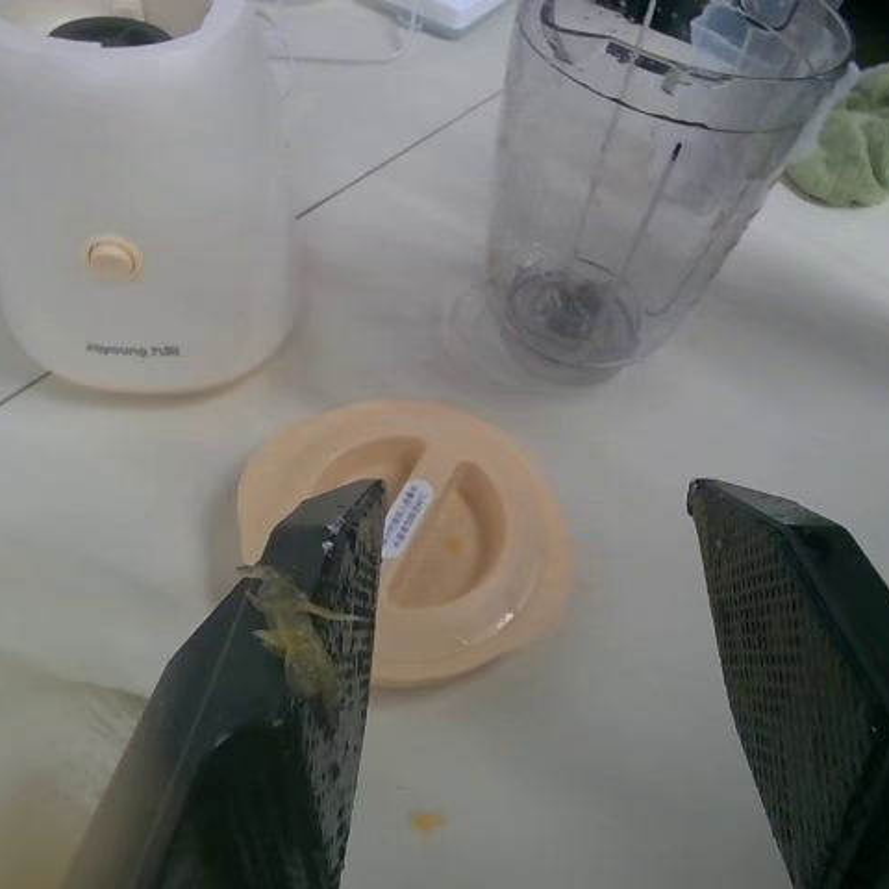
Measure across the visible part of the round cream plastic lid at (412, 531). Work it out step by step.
Real size ≈ 13.3 cm
Edge pixels: (299, 424), (528, 640)
Size in the image = √((528 − 299)² + (640 − 424)²) = 315 px
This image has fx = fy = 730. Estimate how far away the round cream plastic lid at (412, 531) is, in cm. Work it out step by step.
Distance from the camera = focal length × real size / size in the image = 730 × 13.3 / 315 = 30.8 cm
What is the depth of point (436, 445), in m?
0.317
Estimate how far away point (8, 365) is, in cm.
33.1
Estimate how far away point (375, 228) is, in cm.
43.4
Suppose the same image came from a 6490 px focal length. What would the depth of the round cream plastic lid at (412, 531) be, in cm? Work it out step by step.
Distance from the camera = focal length × real size / size in the image = 6490 × 13.3 / 315 = 274.0 cm
